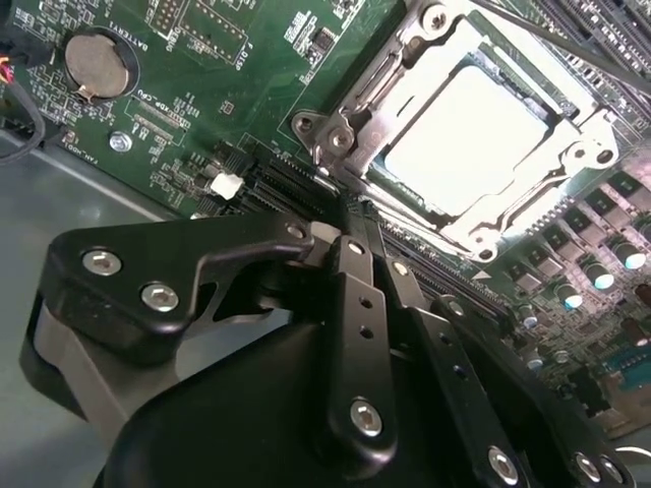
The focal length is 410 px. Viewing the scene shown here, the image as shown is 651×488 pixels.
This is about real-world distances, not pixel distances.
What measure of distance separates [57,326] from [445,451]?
0.070 meters

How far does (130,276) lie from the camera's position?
7.1cm

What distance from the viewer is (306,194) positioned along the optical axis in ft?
0.514

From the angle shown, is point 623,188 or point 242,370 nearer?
point 242,370

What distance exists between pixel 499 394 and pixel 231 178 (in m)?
0.104

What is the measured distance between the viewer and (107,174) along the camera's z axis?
158 mm

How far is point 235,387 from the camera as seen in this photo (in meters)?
0.065

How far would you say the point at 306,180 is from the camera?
0.154 meters

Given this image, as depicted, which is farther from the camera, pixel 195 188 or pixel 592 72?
pixel 195 188

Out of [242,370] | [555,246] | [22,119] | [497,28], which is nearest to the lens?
[242,370]

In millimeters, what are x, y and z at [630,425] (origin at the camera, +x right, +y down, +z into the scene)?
(149, 89, 195)

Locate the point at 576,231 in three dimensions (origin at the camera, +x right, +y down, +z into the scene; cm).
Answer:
(10.1, -0.4, 15.9)

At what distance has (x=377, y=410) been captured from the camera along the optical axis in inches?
2.55

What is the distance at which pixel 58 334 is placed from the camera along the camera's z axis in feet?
0.227

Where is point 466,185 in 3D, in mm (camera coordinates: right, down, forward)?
(52, -21, 146)

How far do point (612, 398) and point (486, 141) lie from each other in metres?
0.159

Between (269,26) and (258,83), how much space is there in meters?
0.018

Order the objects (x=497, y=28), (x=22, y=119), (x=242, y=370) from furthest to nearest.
(x=22, y=119) → (x=497, y=28) → (x=242, y=370)

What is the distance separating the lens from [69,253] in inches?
2.71

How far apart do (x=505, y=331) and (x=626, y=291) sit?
0.188 ft

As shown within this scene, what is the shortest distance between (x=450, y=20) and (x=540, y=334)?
0.156 m

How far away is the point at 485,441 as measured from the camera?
68mm
